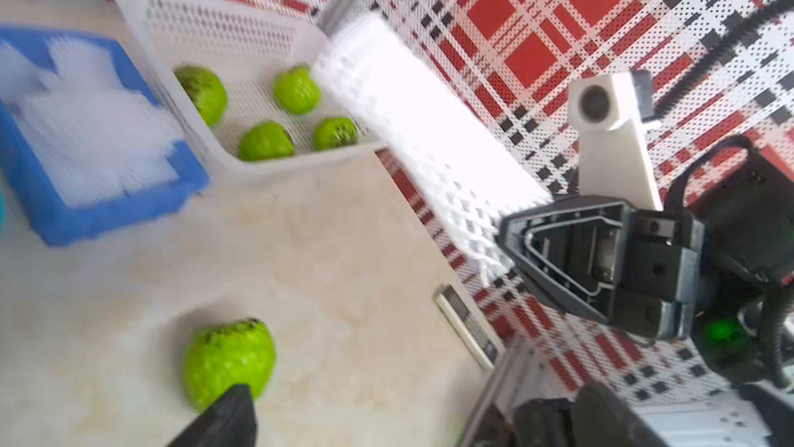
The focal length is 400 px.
What side-to-side motion aligns the claw with the blue tray near column 59, row 223, in cm? No need to be exact. Digits only. Count right as positive.
-28
How far forward must the end effector still travel before its fingertips come level with the blue tray near column 59, row 223, in cm? No need to be exact. Digits only.
21
